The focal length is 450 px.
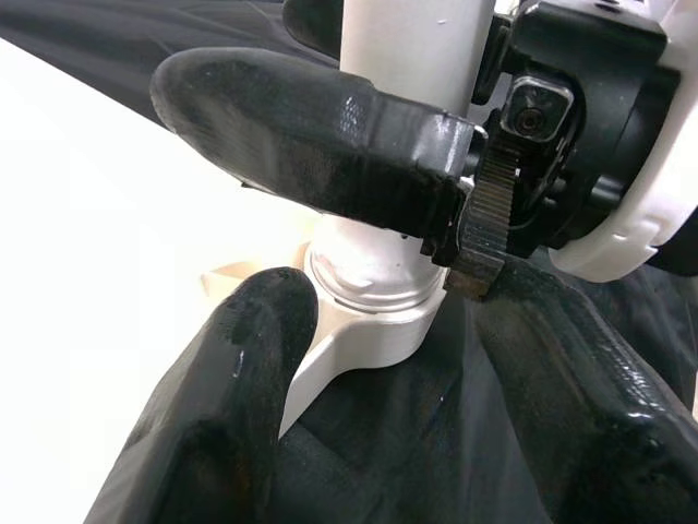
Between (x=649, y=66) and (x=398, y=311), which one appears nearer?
(x=649, y=66)

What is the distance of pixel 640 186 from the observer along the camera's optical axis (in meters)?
0.083

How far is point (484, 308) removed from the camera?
80 millimetres

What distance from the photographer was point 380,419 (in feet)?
0.585

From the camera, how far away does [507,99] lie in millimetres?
91

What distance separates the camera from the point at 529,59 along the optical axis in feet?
0.292

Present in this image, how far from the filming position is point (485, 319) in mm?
83

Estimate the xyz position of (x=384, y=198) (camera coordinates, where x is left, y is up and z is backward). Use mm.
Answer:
(-6, 12, -83)

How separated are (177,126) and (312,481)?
0.131 meters

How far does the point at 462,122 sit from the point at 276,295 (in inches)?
1.82

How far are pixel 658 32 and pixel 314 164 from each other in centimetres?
6.8

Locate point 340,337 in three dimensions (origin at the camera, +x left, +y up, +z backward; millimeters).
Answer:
(4, -28, -162)

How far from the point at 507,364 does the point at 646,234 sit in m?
0.038

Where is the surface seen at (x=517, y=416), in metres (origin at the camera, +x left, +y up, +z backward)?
(-0.028, -0.026, -0.075)

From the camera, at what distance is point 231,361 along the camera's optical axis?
0.062 meters

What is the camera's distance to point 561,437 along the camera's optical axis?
0.206ft

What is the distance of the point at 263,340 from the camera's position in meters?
0.069

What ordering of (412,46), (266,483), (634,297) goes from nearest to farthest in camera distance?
(266,483), (412,46), (634,297)

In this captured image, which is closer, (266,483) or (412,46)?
(266,483)

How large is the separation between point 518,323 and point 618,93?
0.049 meters

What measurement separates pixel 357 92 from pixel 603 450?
6.6 cm

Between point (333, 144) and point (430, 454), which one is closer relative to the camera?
point (333, 144)

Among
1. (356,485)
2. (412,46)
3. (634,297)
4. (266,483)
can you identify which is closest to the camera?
(266,483)
